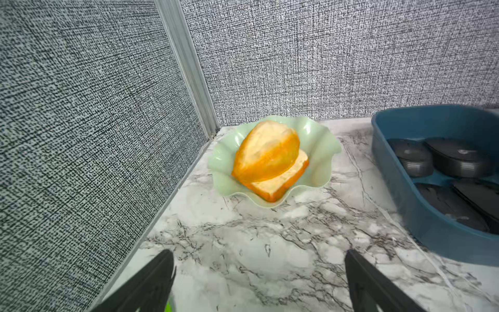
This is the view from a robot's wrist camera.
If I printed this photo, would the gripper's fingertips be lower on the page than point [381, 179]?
yes
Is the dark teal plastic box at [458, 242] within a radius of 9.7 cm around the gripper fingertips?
no
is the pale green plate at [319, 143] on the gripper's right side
yes
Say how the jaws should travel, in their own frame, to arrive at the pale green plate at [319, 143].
right: 11.7 cm, down: 3.0 cm, forward: 22.8 cm
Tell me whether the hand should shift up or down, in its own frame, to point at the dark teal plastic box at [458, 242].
down
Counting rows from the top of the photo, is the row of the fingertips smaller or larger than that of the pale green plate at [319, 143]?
larger
